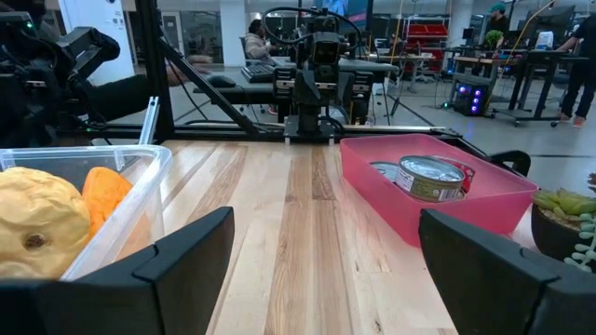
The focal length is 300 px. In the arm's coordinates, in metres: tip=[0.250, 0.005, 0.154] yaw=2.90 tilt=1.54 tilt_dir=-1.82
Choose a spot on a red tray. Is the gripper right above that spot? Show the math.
Red tray: at (494, 206)
Going straight down, the gripper lands: below the image
Error right in the image ≈ 0.233 m
Error up in the image ≈ 0.232 m
Image right, in the arm's axes = (cos(yaw), sin(yaw)) = (cos(2.90), sin(2.90)) = (-0.971, 0.239)
Image up, in the arm's axes = (-sin(yaw), cos(yaw)) = (-0.239, -0.971)
Move = error right × image right + error up × image up = 0.233 × (-0.971, 0.239) + 0.232 × (-0.239, -0.971) = (-0.282, -0.170) m
Goal = tip + move = (0.250, 0.005) + (-0.282, -0.170) = (-0.032, -0.165) m
Distance to move = √((-0.282)² + (-0.170)²) = 0.329 m
Lined up (within 0.02 m)? 0.329 ≥ 0.02, so no
